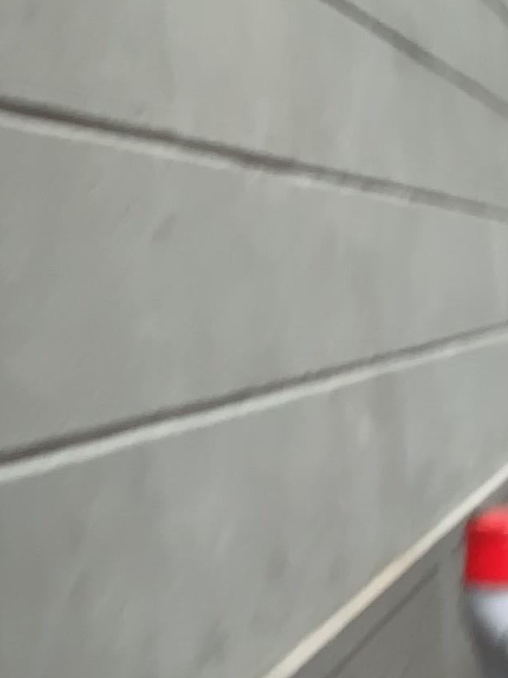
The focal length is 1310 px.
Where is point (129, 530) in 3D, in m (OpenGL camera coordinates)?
(-0.16, -0.26, -1.79)

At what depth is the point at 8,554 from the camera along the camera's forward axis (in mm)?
1513

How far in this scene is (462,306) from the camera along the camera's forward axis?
3936 millimetres

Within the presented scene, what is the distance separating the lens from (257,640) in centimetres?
219

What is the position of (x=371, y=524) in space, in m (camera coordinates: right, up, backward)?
(0.26, -0.41, -2.88)

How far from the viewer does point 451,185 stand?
12.9 ft

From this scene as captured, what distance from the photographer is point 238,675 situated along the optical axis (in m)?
2.09

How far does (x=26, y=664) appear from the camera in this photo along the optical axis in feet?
5.00

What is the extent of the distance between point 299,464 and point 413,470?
85 centimetres

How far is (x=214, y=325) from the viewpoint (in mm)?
2142

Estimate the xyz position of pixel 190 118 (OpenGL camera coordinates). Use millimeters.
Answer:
(-104, 358, -2129)

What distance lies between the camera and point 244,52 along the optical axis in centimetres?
239

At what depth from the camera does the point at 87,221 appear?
5.80ft
